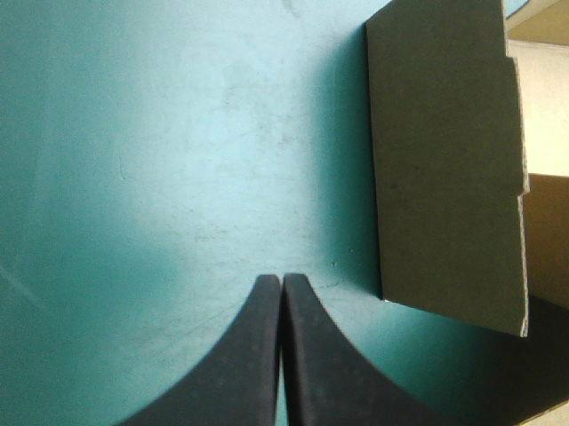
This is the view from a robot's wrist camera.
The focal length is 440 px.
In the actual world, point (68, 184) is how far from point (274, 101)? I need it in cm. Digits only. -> 12.0
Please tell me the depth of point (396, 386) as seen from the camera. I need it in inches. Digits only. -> 2.7
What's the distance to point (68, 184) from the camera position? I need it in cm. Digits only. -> 22.1
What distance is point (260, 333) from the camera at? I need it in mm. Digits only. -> 86
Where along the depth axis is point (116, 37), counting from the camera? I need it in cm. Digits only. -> 23.2
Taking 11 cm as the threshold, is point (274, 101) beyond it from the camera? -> Yes
